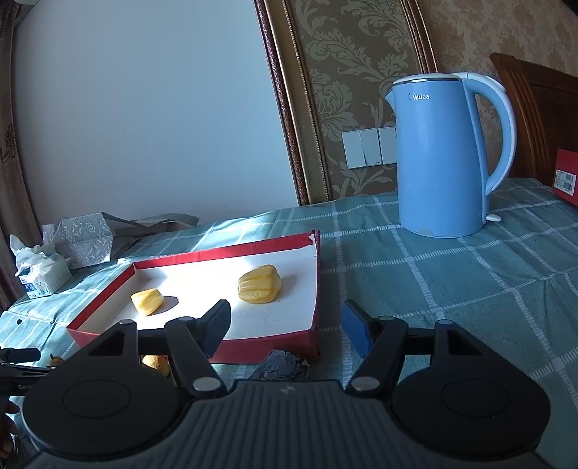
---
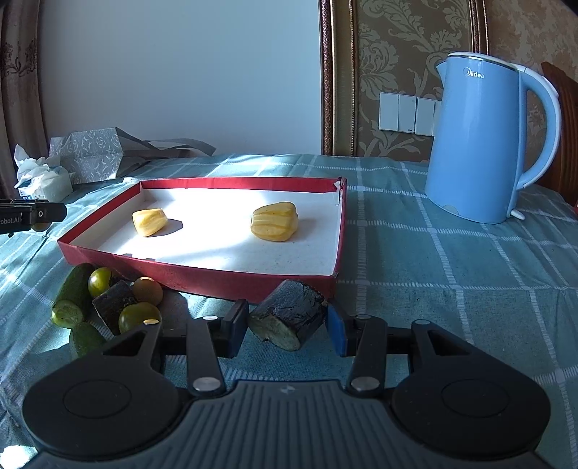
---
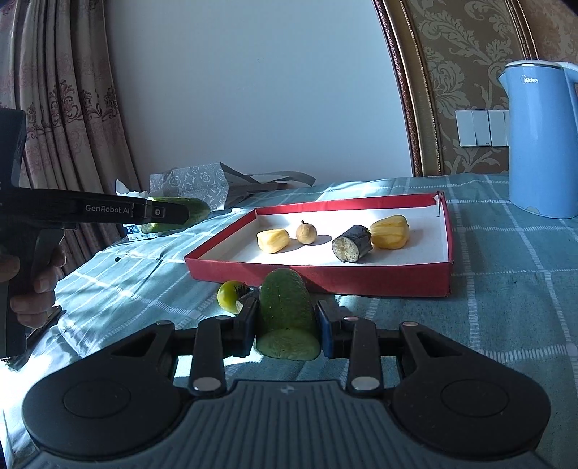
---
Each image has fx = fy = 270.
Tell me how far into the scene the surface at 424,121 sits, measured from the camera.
0.539 metres from the camera.
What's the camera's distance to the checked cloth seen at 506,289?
I'd estimate 0.181 metres.
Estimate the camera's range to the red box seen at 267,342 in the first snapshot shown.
Depth: 0.193 metres.
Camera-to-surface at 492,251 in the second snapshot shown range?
Depth: 0.248 metres.
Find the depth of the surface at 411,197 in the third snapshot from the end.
Roughly 0.363 metres from the viewpoint.
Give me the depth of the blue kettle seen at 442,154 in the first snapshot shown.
Approximately 0.306 metres.
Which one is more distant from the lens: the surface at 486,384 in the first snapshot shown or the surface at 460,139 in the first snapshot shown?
That's the surface at 460,139 in the first snapshot shown.
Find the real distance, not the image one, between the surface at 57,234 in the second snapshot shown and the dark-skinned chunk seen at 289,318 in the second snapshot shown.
It comes to 0.429 metres.
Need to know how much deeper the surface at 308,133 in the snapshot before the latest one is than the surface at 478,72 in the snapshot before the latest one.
0.441 metres.
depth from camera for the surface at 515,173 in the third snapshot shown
Close to 0.306 metres.
